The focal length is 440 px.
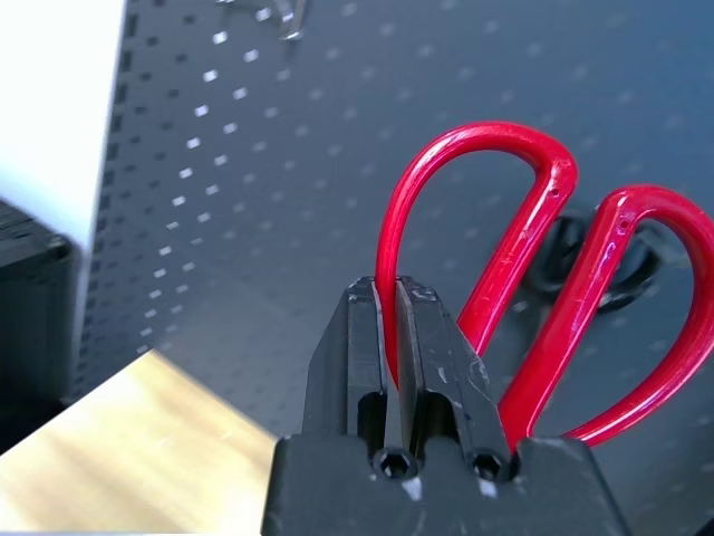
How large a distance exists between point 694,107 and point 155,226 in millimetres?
337

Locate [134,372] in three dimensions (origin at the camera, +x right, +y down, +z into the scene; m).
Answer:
(-0.196, 0.092, 0.391)

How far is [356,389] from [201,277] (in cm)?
28.4

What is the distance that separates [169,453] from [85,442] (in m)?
0.06

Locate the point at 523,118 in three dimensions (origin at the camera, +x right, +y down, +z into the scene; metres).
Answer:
(0.085, -0.075, 0.220)

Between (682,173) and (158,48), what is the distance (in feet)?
1.00

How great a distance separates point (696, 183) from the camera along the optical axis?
0.20 m

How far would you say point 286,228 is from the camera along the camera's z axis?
29.5 centimetres

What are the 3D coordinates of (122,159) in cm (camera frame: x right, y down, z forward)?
(-17.2, -8.1, 32.5)

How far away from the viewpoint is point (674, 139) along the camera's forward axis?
201 millimetres

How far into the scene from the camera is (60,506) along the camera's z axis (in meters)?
0.29

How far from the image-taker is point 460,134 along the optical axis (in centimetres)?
12.5

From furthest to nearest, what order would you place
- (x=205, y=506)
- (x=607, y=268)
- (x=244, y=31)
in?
(x=205, y=506) → (x=244, y=31) → (x=607, y=268)

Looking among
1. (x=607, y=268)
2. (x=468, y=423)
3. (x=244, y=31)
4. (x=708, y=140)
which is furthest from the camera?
(x=244, y=31)

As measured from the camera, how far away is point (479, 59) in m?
0.22

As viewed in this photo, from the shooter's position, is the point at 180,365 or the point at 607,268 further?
the point at 180,365

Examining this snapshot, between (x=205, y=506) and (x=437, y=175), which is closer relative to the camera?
(x=437, y=175)

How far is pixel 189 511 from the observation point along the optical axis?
1.060 ft

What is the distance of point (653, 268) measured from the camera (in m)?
0.21

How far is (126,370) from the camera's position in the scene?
0.39 metres

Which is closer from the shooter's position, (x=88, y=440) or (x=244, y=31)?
(x=244, y=31)

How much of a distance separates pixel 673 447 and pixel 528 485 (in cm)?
27.1

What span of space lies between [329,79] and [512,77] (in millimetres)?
98
